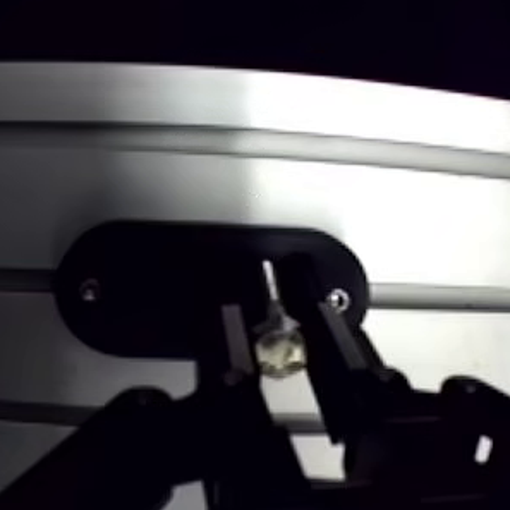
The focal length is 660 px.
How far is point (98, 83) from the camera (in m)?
0.209
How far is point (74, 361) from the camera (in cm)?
23.1
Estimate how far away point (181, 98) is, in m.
0.210
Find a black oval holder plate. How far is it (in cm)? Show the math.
Location: (148, 275)
Endpoints: (54, 290), (366, 290)
Span in the image = 366 - 54 = 312 px
Real span ≈ 10.4 cm
Depth = focal length * real span / span in the image = 660 * 10.4 / 312 = 22.0 cm
